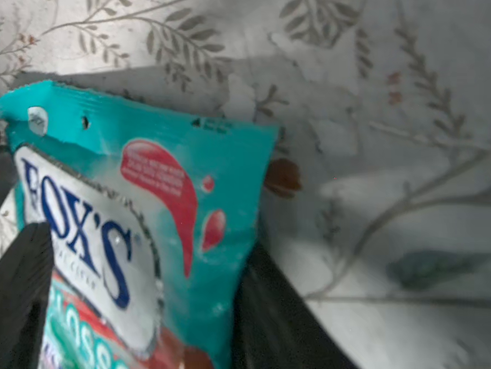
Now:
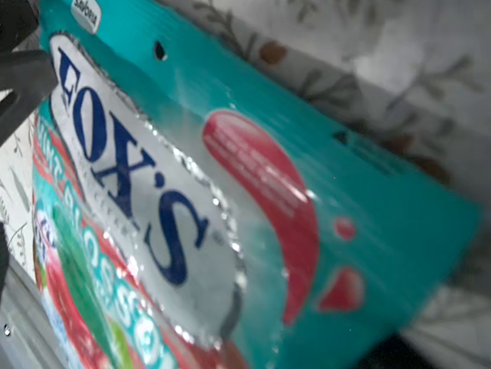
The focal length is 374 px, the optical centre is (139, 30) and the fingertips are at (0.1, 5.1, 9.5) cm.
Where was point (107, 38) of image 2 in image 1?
[53, 133]
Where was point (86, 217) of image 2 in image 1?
[68, 295]
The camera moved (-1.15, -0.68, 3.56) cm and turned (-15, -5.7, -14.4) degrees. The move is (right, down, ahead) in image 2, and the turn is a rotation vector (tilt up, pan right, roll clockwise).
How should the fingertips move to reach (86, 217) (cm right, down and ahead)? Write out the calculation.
Match in image 1: (68, 295)
Lens distortion: small, but non-square pixels can throw off triangulation
Estimated depth ≈ 12.3 cm
Right of the camera ≈ -1.7 cm
Down from the camera ≈ 5.7 cm
Offset = (right, down, depth) - fingertips = (-1.7, 5.7, 12.3) - (0.1, 5.1, 9.5) = (-1.8, 0.6, 2.8) cm
Between the fingers? no
